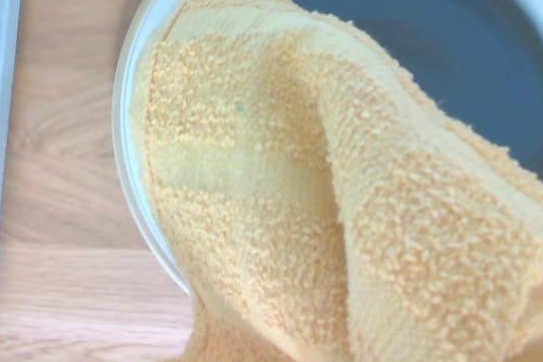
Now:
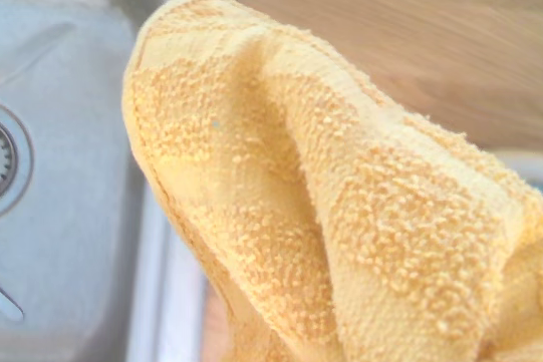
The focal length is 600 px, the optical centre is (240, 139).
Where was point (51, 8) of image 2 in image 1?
out of view
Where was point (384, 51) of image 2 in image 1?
out of view
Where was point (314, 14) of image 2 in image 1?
out of view
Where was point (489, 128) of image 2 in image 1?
out of view
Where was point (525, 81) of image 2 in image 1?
out of view
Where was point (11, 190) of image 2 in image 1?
out of view
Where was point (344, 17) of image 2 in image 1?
out of view
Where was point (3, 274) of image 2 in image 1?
out of view
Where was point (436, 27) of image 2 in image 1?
out of view
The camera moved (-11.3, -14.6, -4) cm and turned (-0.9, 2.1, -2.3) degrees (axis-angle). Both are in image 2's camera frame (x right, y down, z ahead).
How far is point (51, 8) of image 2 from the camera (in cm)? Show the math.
Match in image 1: out of view, so can't triangulate
Depth by eye ≈ 54.7 cm
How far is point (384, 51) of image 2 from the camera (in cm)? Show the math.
Match in image 1: out of view, so can't triangulate
Depth by eye ≈ 39.9 cm
